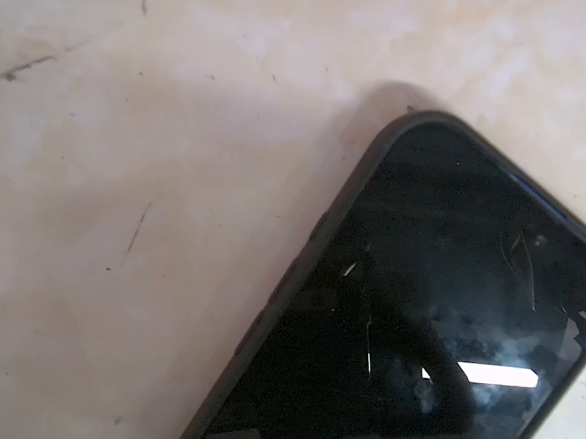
Give the depth of the black-cased phone near (383, 378) relative to the camera. Answer in a sentence. Answer: The black-cased phone near (383, 378) sits about 10.6 cm away.
how far is it the black-cased phone near (383, 378) to the spot at pixel (384, 436)
Answer in a sentence. Answer: That's roughly 1.5 cm.
Is the spot at pixel (509, 235) less than 20 cm from the camera? Answer: yes
Quick check: how far is the spot at pixel (352, 155) from the spot at pixel (512, 124)? Tell me briefly. Answer: Roughly 4.1 cm in a straight line.
Is the separation between the spot at pixel (384, 436) and the camera under 5.8 cm? Answer: no
